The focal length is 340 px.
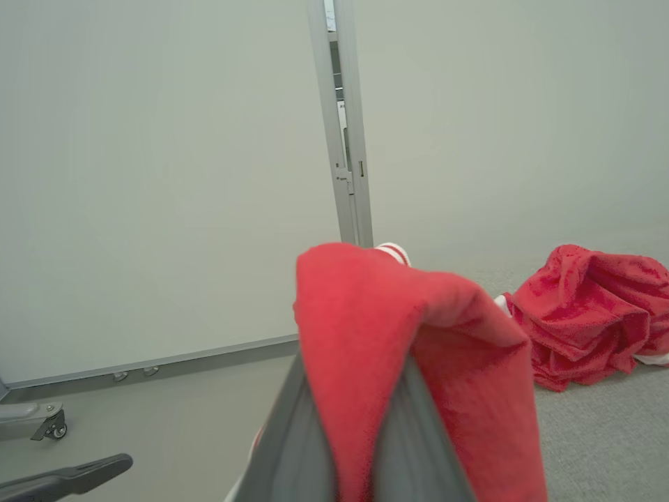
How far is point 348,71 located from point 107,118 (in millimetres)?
497

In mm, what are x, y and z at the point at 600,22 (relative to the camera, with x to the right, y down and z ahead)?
(574, -494, 699)

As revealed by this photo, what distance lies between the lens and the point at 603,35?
709 millimetres

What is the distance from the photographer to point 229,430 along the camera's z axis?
0.747 meters

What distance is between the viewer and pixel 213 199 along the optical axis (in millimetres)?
762

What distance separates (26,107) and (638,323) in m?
0.996

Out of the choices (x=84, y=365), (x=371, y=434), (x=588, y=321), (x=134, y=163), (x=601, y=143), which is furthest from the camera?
(x=84, y=365)

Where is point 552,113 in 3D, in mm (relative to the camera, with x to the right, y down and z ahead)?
(500, -314, 763)

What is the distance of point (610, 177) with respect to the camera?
83.2 centimetres

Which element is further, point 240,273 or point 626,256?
point 240,273

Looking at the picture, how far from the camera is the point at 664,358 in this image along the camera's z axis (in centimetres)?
28.3

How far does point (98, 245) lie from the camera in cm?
77.0

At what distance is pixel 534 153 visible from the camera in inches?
31.19

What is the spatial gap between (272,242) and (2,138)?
58.2cm

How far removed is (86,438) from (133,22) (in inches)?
35.51

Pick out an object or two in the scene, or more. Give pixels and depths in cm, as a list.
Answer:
- seat [661, 419]: 25.2 cm

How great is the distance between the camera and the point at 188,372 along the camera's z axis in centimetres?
94.0

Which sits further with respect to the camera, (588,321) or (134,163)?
(134,163)
